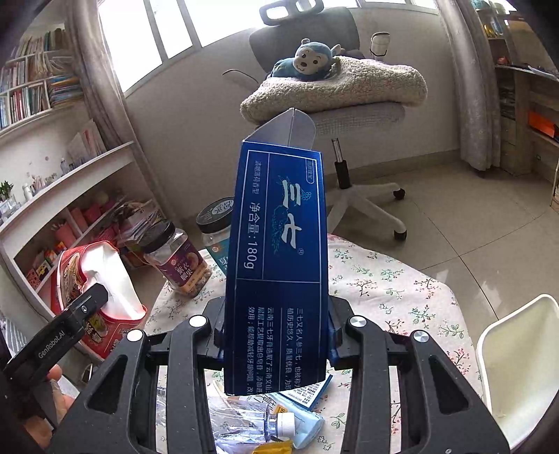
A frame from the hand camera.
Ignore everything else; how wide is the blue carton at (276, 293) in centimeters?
4 cm
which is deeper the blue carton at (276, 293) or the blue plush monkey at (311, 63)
The blue plush monkey
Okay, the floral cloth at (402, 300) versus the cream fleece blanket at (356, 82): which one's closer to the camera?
The floral cloth
